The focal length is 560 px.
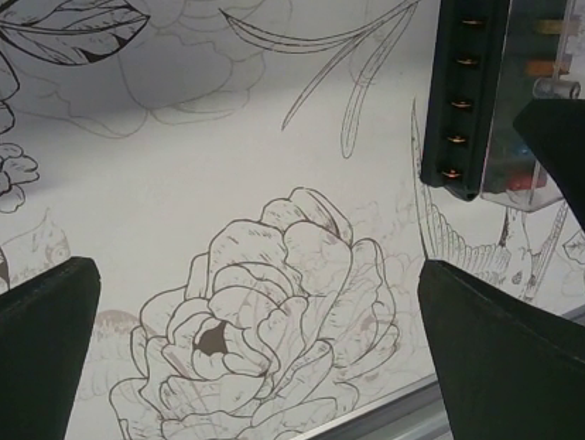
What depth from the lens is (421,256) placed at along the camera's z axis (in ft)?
0.895

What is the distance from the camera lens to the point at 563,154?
0.611 ft

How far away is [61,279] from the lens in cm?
12.4

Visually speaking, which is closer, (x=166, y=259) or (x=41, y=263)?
(x=41, y=263)

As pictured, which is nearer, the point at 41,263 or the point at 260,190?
the point at 41,263

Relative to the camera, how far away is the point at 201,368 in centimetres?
22.8

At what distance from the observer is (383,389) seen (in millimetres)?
296

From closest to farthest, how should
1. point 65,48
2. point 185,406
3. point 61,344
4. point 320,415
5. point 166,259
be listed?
point 61,344, point 65,48, point 166,259, point 185,406, point 320,415

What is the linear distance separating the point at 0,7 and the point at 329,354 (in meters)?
0.196

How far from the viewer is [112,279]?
0.636 ft

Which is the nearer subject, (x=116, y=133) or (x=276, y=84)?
(x=116, y=133)

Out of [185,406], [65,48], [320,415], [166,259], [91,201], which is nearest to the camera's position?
[65,48]

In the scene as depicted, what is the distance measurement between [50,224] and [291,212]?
0.302 feet

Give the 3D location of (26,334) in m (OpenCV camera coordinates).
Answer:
(-0.052, 0.022, 0.105)

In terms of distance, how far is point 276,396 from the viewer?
0.842 ft

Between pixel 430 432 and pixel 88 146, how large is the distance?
0.261 m

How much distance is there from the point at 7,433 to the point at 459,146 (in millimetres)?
197

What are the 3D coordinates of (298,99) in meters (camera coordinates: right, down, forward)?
(0.002, -0.045, 0.206)

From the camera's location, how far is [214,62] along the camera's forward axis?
184 millimetres

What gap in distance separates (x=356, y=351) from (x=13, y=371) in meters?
0.196

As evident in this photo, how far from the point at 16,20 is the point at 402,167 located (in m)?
0.161

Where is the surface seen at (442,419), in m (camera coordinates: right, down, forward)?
(0.088, 0.117, 0.334)

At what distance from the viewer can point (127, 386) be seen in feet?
0.700
